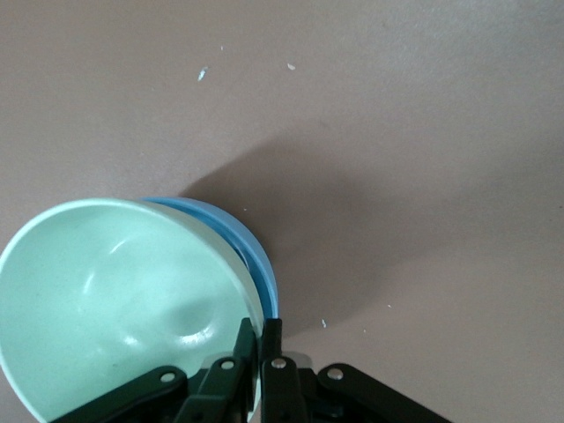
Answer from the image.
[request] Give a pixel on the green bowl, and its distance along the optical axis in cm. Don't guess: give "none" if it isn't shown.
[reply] [115, 300], 18.8 cm
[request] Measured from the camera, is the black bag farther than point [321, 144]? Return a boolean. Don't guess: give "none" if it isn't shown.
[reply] none
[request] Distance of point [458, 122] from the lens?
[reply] About 19.6 cm
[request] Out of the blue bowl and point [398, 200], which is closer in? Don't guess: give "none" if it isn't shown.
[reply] The blue bowl
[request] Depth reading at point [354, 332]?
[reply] About 24.2 cm
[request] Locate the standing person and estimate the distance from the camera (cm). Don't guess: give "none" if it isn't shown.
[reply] none
